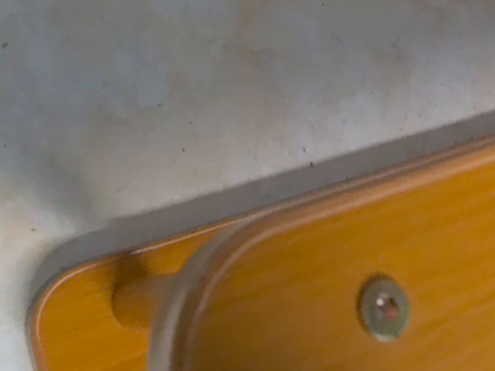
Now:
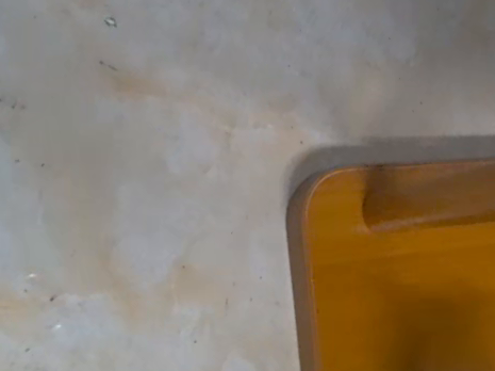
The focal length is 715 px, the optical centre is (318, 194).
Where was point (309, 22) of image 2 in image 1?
[23, 90]
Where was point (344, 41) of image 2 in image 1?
[73, 100]
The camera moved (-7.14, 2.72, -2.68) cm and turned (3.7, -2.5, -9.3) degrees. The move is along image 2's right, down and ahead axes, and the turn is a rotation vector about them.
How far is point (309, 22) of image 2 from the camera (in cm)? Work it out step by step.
Same point in image 1: (23, 90)
Lens distortion: small, but non-square pixels can throw off triangulation
Depth ≈ 24.8 cm
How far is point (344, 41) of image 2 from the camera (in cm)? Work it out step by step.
Same point in image 1: (73, 100)
Lens distortion: small, but non-square pixels can throw off triangulation
Depth ≈ 25.4 cm
